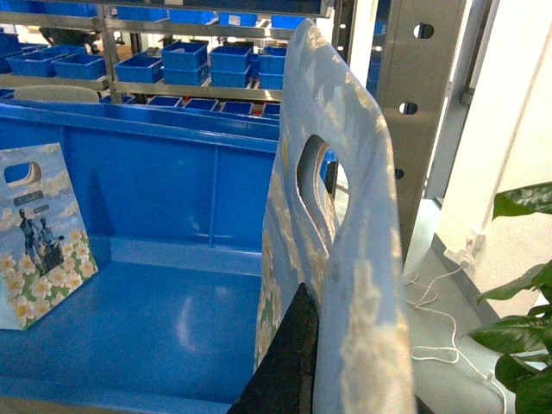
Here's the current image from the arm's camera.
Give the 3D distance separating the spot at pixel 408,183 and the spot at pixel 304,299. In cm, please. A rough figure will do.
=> 23
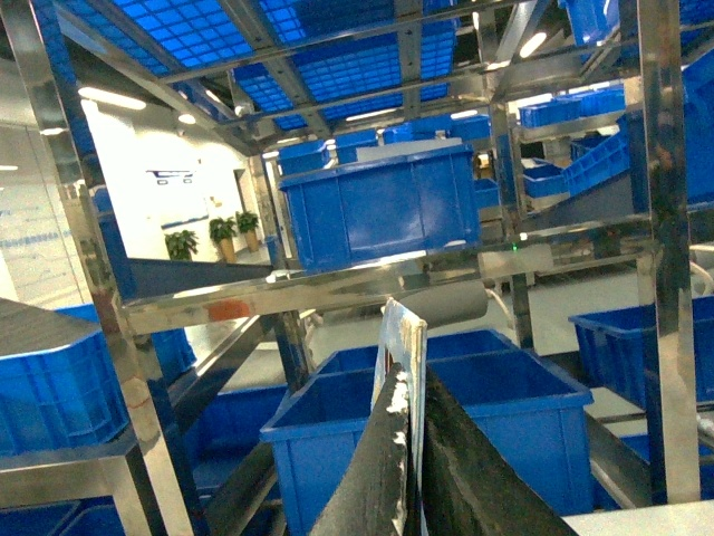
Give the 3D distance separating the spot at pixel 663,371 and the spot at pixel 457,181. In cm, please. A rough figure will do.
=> 42
